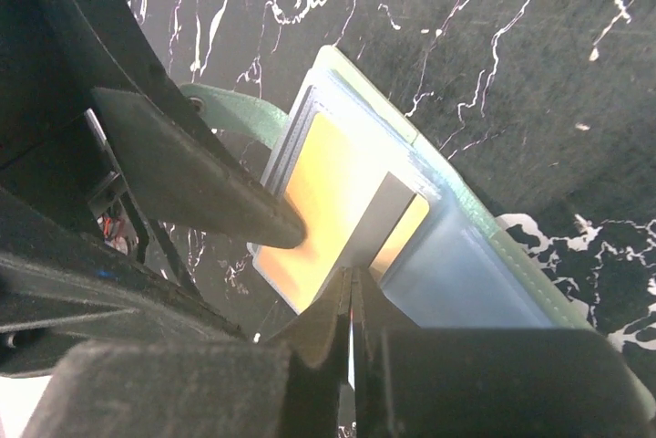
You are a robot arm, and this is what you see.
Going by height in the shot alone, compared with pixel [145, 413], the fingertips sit higher.
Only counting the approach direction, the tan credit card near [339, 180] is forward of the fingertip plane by 1 inch.
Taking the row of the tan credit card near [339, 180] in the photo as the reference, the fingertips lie below it.
